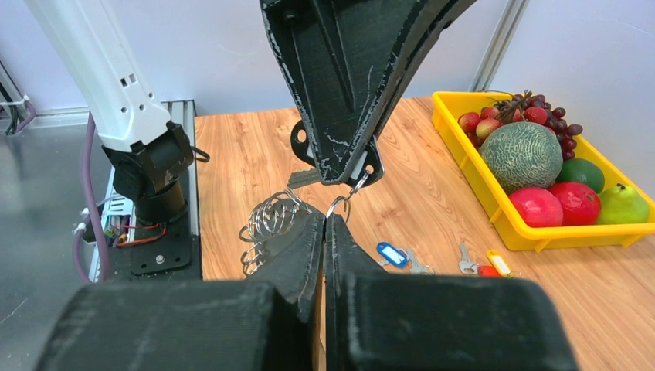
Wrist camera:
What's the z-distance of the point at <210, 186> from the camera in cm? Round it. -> roughly 53cm
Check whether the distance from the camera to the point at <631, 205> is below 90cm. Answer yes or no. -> yes
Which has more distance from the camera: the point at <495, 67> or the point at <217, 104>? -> the point at <495, 67>
